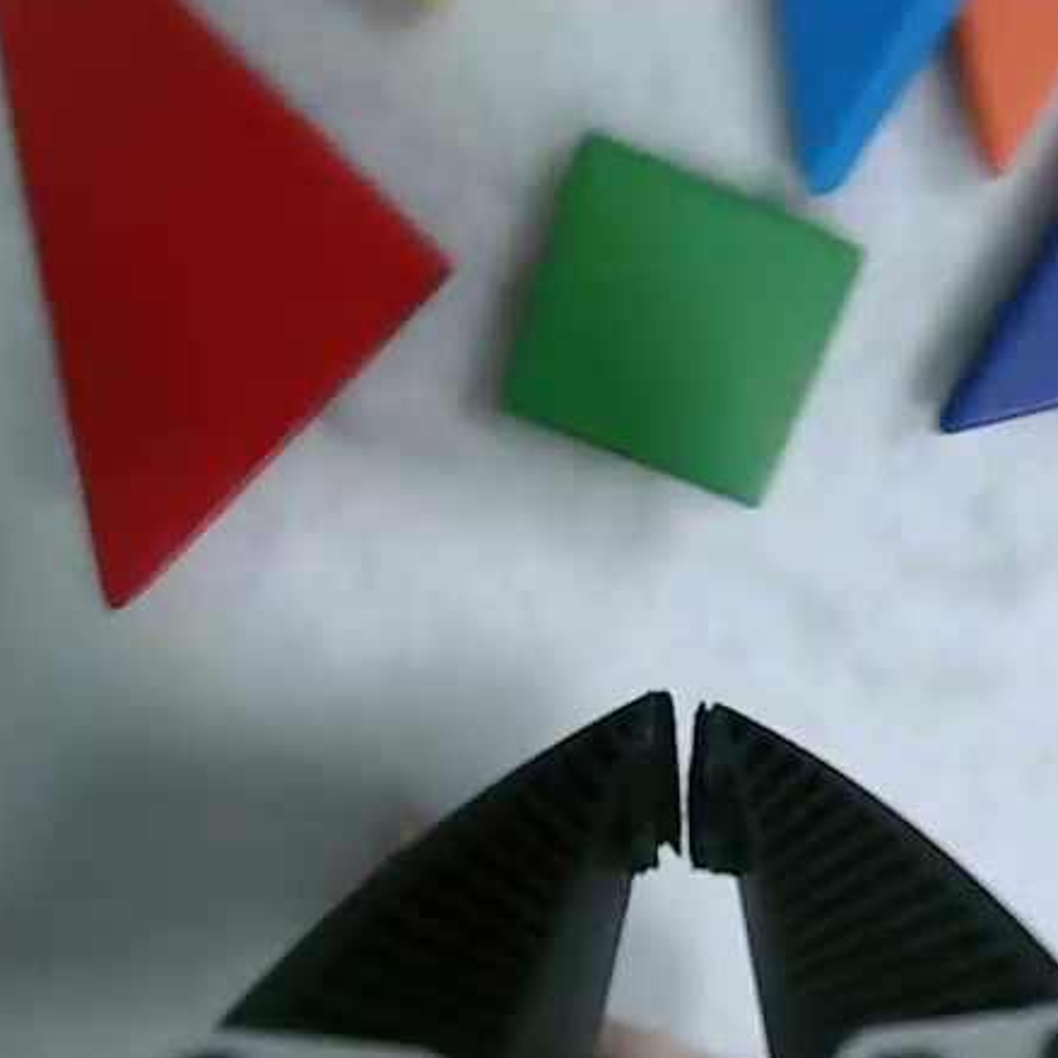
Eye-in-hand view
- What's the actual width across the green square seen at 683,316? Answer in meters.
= 0.038
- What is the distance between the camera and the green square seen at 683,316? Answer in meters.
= 0.135
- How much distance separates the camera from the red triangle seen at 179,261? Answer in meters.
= 0.134
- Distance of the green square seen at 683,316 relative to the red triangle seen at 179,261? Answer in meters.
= 0.062
